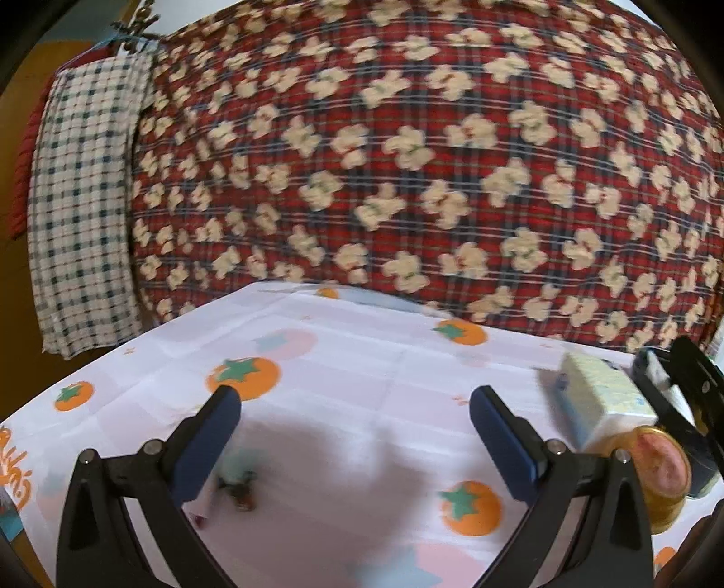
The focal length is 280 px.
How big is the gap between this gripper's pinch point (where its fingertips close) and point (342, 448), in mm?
108

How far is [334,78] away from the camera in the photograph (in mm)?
357

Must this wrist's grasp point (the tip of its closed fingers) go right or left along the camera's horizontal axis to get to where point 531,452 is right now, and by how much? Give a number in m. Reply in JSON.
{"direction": "right", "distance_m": 0.054}

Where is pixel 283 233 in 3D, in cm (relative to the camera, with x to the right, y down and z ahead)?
(-13.7, -14.9, 51.4)

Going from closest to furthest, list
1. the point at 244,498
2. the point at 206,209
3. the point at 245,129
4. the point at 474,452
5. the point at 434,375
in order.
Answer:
1. the point at 244,498
2. the point at 474,452
3. the point at 434,375
4. the point at 245,129
5. the point at 206,209

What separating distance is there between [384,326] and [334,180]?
0.837 feet

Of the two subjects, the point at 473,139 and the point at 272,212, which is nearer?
the point at 473,139

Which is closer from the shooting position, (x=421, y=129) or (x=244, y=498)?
(x=244, y=498)

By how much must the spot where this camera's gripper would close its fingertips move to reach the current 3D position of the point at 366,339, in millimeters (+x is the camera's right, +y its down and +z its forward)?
(18, 7, 254)

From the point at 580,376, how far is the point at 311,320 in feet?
1.26

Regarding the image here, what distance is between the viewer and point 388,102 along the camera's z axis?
344mm

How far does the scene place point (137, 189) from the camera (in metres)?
0.58

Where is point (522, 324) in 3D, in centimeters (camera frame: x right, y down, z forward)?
(30.0, 2.7, 42.6)

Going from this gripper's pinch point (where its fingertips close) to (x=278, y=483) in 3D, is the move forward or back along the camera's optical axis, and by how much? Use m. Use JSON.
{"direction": "forward", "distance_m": 0.035}

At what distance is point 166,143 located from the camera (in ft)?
1.78

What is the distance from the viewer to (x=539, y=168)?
0.31m

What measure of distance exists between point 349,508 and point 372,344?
0.24 m

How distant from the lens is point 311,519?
14.2 centimetres

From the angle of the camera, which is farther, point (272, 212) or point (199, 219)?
point (199, 219)

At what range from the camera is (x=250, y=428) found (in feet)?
0.70

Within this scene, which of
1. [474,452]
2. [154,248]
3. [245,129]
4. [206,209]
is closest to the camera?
[474,452]

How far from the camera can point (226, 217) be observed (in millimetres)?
575

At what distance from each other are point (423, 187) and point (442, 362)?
0.26m

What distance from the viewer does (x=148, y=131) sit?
528 mm

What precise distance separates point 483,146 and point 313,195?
292 millimetres

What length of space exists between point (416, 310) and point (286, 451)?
0.35m

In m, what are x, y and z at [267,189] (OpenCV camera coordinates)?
(-0.166, -0.230, 0.475)
